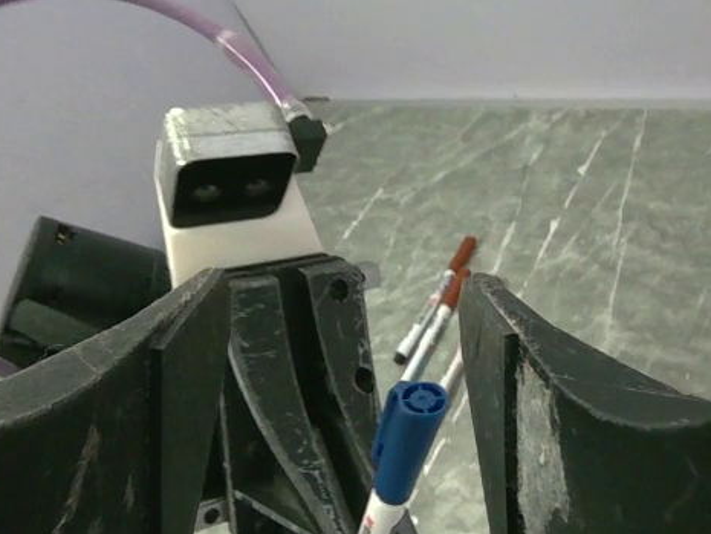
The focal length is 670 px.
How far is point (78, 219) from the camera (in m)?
0.804
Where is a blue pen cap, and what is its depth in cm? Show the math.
Location: (415, 407)
Edge pixels: (378, 429), (429, 451)
Size in the image = sqrt((429 - 378)^2 + (451 - 429)^2) = 56 px
True size ≈ 1.4 cm
Depth = focal length * true size / size in the image = 670 * 1.4 / 56 = 16.7 cm
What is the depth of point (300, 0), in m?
0.865
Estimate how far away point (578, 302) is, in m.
0.534
